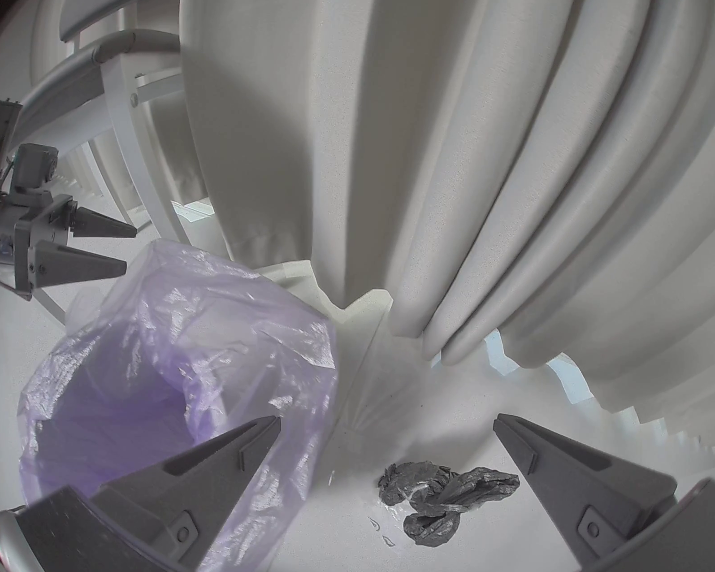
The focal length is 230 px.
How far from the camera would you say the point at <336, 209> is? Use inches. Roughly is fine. about 11 in
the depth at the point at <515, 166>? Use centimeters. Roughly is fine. about 15 cm
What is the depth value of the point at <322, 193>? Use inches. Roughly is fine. about 12 in
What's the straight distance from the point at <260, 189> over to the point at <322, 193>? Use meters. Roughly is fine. about 0.12 m
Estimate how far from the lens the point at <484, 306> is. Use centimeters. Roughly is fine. about 25 cm
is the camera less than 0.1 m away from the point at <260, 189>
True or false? false
